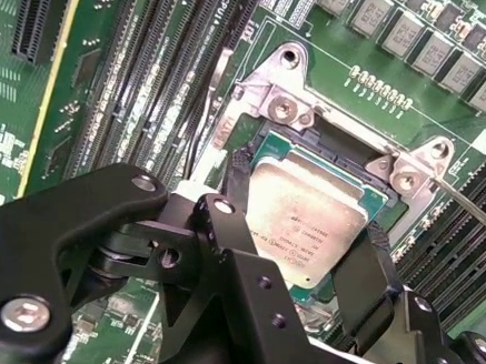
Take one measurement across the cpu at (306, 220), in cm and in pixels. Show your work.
Actual size ≈ 4.2 cm
Endpoints: (249, 178), (346, 250)
Size in the image = √((346 − 249)² + (250 − 178)²) = 121 px
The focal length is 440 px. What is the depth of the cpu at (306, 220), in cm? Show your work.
Distance = focal length × actual size / size in the image = 440 × 4.2 / 121 = 15.3 cm
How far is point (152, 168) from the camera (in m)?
0.148
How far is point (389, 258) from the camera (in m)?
0.138
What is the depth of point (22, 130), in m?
0.146
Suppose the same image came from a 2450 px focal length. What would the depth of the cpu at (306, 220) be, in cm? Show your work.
Distance = focal length × actual size / size in the image = 2450 × 4.2 / 121 = 85.0 cm
